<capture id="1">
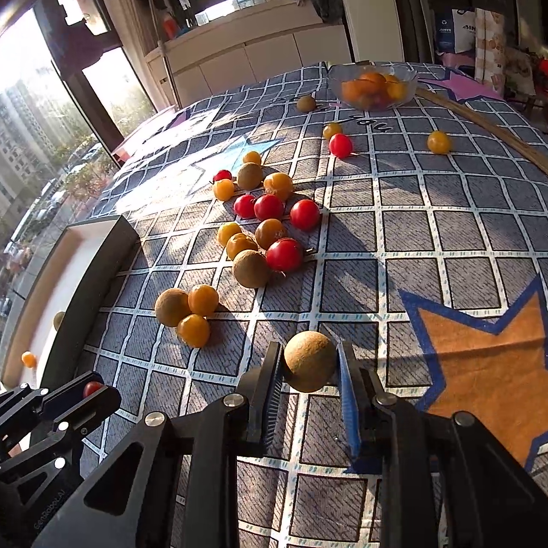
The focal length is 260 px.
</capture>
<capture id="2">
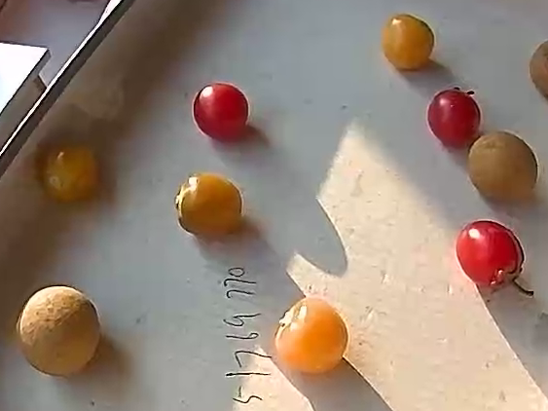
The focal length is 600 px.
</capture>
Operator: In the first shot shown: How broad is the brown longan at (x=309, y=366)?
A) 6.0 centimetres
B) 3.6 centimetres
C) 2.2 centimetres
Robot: C) 2.2 centimetres
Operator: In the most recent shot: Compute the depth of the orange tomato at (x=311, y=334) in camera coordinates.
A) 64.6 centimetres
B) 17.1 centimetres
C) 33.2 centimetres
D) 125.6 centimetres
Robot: B) 17.1 centimetres
